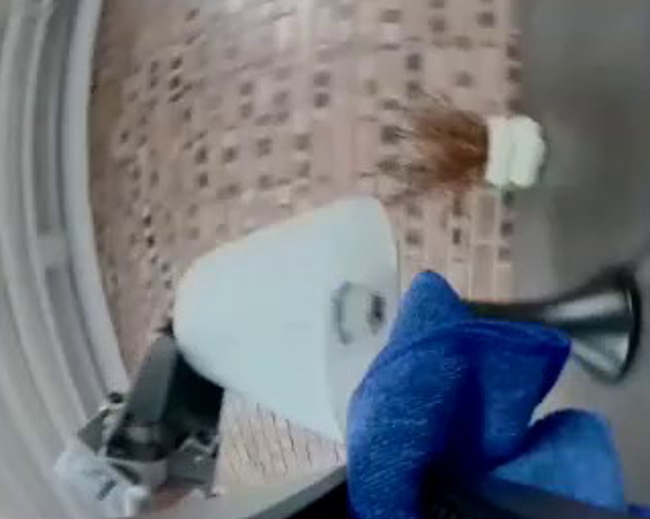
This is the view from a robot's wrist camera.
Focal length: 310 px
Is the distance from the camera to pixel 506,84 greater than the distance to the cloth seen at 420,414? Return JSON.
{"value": true}
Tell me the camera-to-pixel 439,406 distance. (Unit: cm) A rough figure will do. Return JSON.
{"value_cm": 8}
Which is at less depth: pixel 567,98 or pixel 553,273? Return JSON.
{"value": "pixel 567,98"}
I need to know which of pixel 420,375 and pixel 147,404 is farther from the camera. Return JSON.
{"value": "pixel 147,404"}
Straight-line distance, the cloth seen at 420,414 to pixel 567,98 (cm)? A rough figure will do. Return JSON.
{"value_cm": 42}
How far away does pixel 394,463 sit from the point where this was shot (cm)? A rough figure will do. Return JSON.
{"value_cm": 8}
